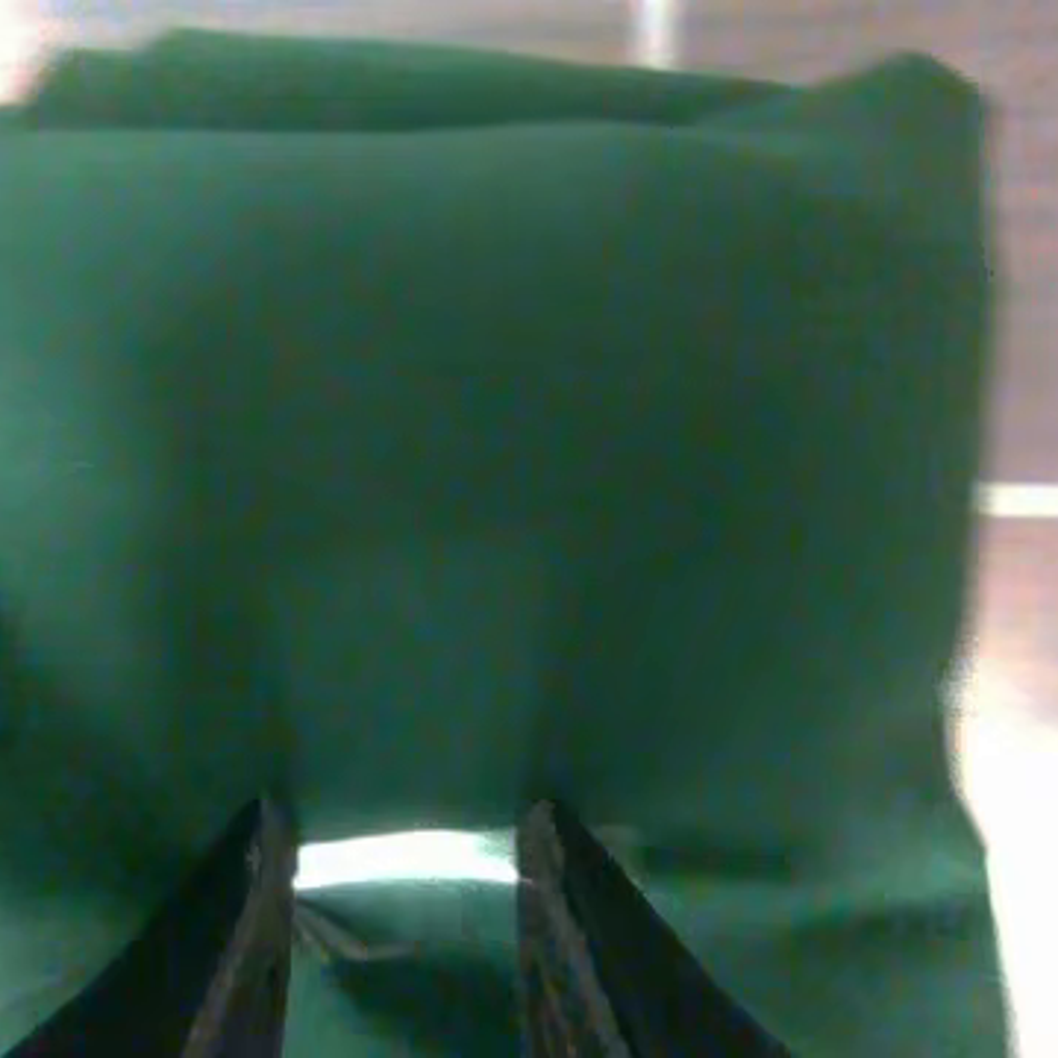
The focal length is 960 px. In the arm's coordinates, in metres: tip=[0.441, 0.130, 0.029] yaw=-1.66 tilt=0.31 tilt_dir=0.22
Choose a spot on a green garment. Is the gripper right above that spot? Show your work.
Green garment: at (307, 421)
Where the gripper would land: (422, 789)
Error right in the image ≈ -0.013 m
Error up in the image ≈ 0.044 m
Image right, in the arm's axes = (cos(yaw), sin(yaw)) = (cos(-1.66), sin(-1.66)) = (-0.089, -0.996)
Image up, in the arm's axes = (-sin(yaw), cos(yaw)) = (0.996, -0.089)
Move = error right × image right + error up × image up = -0.013 × (-0.089, -0.996) + 0.044 × (0.996, -0.089) = (0.045, 0.009) m
Goal = tip + move = (0.441, 0.130) + (0.045, 0.009) = (0.486, 0.139) m
Length of the move = √(0.045² + 0.009²) = 0.046 m
Lined up (within 0.02 m)? 0.046 ≥ 0.02, so no
